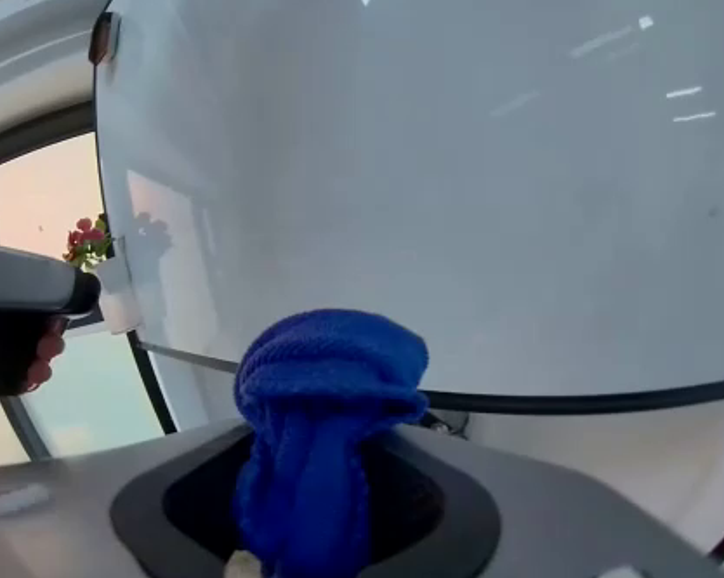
Could you figure out which of the spot at (223, 318) and the spot at (454, 200) is farther away? The spot at (223, 318)
Estimate how far from the lens the spot at (210, 98) is. Round it. 24 cm
So how far away from us is the blue cloth at (325, 408) in this picture? Round it. 7 cm
Quick sanity check: the spot at (283, 450) more than 5 cm out from the camera? Write 1 for yes and 0 for no. 1
Check whether the distance from the camera to the spot at (66, 207) exceeds 26 cm. Write 1 for yes and 0 for no. 1
For this image, determine the depth of the spot at (344, 110). Round it. 20 cm
please estimate depth for the spot at (87, 341)
Round it. 73 cm
